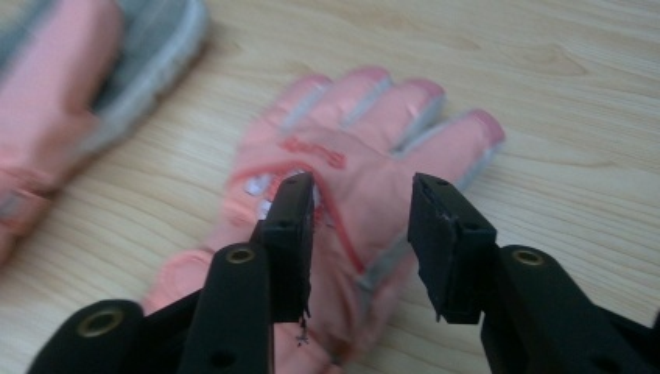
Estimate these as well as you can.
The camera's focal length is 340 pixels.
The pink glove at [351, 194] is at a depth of 0.13 metres.
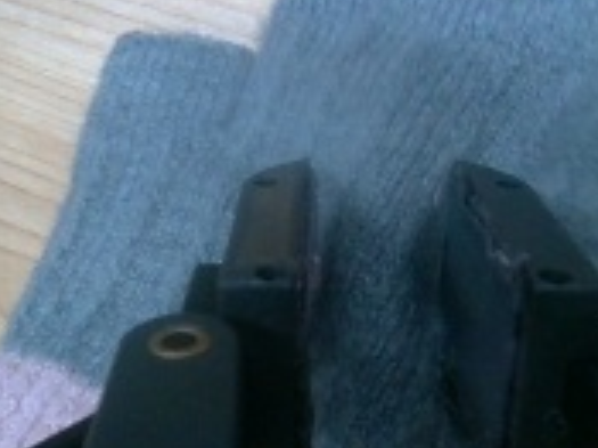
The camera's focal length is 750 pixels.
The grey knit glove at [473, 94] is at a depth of 0.10 metres.
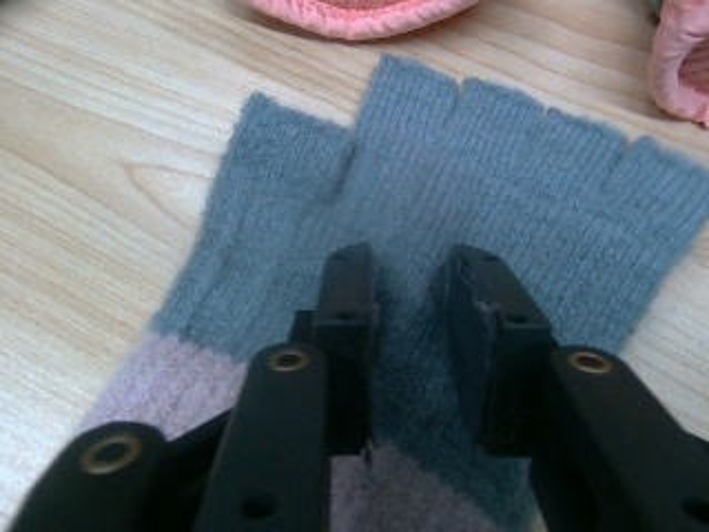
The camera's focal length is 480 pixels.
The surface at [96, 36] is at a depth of 0.15 metres.
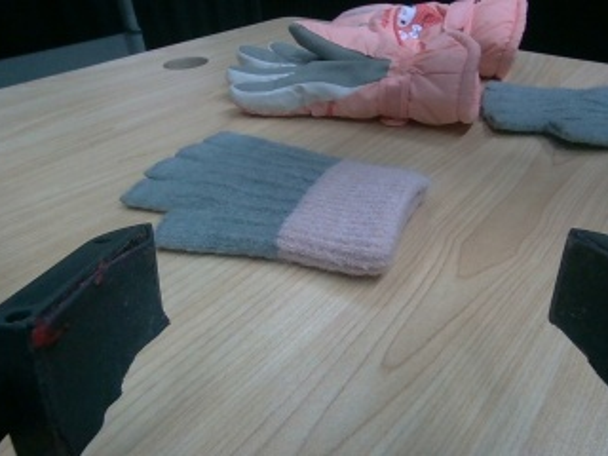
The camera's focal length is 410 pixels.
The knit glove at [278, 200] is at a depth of 0.22 metres.
